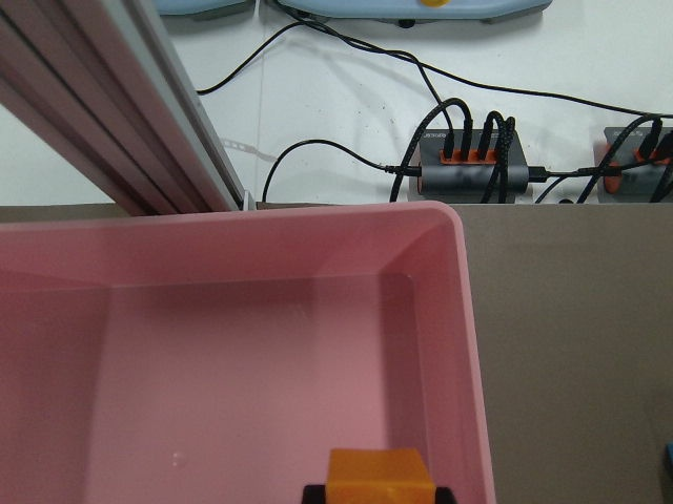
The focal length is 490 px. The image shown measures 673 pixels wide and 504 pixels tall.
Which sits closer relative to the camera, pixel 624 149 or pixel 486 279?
pixel 486 279

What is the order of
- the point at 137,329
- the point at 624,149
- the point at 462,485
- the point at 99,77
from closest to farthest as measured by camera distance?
the point at 99,77
the point at 462,485
the point at 137,329
the point at 624,149

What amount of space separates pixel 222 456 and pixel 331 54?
15.89 inches

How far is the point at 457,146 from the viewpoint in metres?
0.45

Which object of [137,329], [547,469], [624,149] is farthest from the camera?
[624,149]

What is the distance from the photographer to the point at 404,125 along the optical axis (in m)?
0.48

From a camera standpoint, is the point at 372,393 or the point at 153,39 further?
the point at 372,393

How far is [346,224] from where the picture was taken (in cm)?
24.6

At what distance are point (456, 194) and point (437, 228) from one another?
20.4cm

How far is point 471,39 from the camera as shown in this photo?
514 millimetres

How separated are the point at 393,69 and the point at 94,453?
1.409 feet

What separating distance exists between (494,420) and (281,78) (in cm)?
38.5

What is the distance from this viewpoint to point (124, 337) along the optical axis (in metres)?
0.32

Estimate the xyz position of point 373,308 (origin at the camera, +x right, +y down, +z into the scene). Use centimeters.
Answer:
(2.4, 3.8, 32.0)

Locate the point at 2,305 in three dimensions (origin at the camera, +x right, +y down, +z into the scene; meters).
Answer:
(-0.226, 0.037, 0.327)

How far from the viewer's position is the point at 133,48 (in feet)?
0.51

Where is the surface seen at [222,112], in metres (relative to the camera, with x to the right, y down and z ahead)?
(-0.118, -0.141, 0.496)

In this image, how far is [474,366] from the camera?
20.9 cm

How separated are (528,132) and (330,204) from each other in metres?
0.21

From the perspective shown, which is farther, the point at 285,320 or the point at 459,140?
the point at 459,140

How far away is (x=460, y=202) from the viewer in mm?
440

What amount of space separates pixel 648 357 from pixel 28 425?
1.292ft

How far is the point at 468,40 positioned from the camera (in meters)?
0.51
